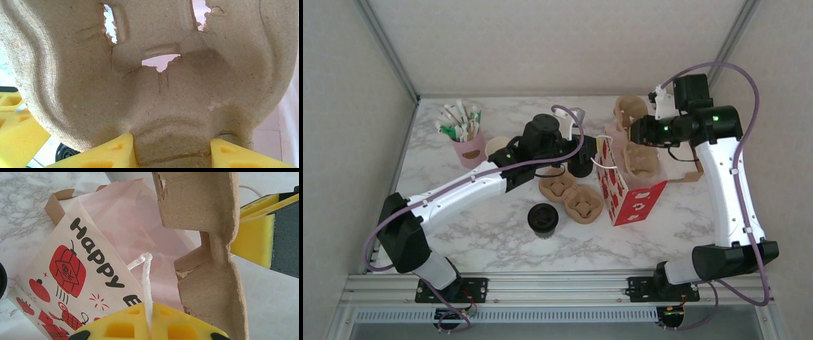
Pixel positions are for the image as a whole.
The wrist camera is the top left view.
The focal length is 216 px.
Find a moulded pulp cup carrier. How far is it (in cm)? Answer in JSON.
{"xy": [161, 30], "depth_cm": 10.5}
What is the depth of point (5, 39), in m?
0.07
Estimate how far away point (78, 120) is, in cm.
8.8
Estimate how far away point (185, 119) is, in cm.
8.9
